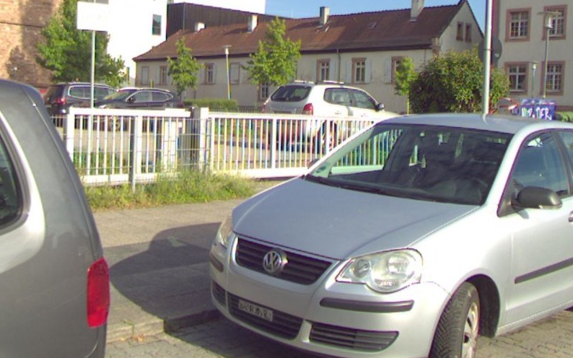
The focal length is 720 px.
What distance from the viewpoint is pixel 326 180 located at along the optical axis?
4.91 m

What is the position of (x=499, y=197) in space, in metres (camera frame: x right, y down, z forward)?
(1.24, 0.10, 4.55)

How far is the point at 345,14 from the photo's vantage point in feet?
200

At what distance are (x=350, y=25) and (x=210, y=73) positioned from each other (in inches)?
636

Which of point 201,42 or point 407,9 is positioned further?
point 201,42

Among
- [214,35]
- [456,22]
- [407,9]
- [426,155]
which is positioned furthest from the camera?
[214,35]

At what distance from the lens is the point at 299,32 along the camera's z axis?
62618mm

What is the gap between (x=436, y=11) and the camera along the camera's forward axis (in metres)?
54.8

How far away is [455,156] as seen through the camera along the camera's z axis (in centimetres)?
679

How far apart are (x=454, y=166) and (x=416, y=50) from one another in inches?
1910

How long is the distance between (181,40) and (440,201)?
6122cm

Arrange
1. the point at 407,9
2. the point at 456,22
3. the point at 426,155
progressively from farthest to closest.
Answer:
the point at 407,9, the point at 456,22, the point at 426,155

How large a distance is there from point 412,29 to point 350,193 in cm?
5174

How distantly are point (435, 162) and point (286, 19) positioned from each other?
61.4 metres

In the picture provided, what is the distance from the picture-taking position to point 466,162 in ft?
22.8

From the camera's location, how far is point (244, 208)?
4.64m

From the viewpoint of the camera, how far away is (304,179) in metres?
5.02

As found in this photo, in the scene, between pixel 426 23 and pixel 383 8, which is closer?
pixel 426 23

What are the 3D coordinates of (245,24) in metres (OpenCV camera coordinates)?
(-4.03, -14.51, 69.38)

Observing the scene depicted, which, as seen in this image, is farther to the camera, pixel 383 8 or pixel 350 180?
pixel 383 8

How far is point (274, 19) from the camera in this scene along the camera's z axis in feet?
181

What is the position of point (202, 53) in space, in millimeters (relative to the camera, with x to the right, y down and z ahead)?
(-8255, -11735, 68844)

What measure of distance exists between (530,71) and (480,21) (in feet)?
28.3
